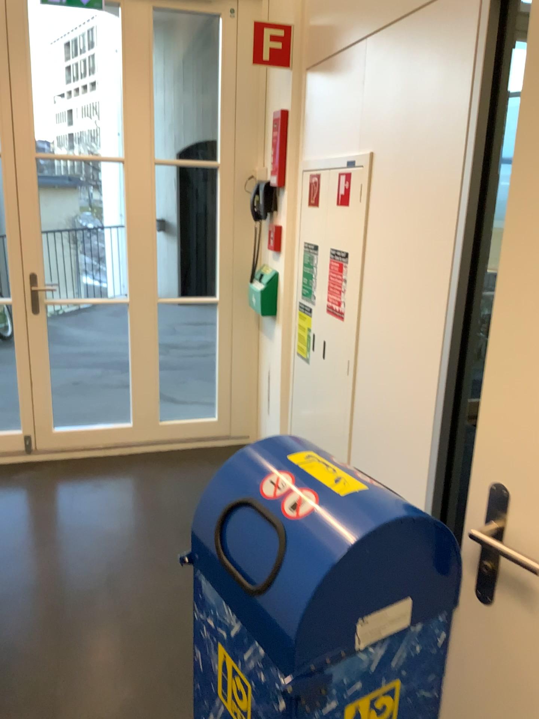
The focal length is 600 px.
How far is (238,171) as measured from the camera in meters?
3.49

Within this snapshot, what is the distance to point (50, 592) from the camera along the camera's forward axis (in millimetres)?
2379

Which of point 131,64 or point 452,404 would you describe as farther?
point 131,64

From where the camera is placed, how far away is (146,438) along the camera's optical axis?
3699 millimetres

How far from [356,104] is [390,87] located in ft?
0.92

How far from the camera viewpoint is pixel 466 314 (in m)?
1.74

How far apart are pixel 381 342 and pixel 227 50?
210cm

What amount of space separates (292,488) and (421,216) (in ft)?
3.74

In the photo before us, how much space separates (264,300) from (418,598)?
2452mm

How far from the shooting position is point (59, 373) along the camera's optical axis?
4938mm

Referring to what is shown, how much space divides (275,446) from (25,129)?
2.79m

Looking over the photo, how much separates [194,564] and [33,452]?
260 cm

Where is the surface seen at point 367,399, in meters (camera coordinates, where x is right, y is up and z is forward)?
(0.39, -0.18, 2.34)

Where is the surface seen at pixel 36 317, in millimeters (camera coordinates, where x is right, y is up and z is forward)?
(-1310, 193, 3400)

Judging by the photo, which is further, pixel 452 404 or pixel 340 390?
pixel 340 390

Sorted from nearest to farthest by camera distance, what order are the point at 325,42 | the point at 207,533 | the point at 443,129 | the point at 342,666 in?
the point at 342,666 < the point at 207,533 < the point at 443,129 < the point at 325,42

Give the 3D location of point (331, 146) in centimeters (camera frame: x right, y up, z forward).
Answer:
(27, 88, 257)

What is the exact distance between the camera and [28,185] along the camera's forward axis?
10.7 feet

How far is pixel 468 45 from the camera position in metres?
1.60

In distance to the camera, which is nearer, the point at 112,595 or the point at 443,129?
the point at 443,129

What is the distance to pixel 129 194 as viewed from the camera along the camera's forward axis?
10.9 ft

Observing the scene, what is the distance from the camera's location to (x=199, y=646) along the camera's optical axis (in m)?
1.28

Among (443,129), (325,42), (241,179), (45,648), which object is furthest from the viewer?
(241,179)
